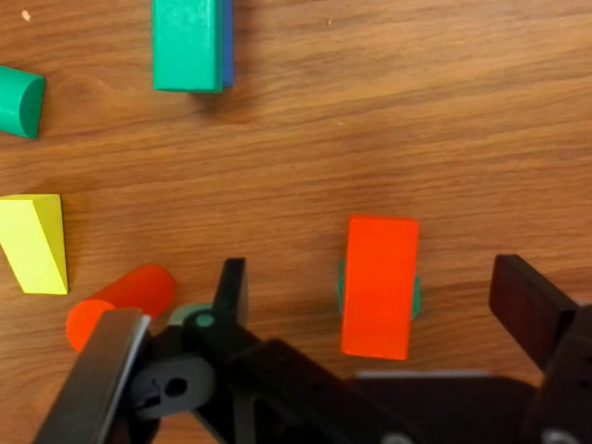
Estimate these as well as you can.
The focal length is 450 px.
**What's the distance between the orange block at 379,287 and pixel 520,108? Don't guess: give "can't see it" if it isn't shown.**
The 3D distance between the orange block at 379,287 and pixel 520,108 comes to 4.7 inches.

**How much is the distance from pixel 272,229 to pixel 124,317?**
Measured in 3D, the distance from pixel 272,229 to pixel 124,317 is 5.8 inches.

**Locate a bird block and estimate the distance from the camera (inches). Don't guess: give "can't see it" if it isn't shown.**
can't see it

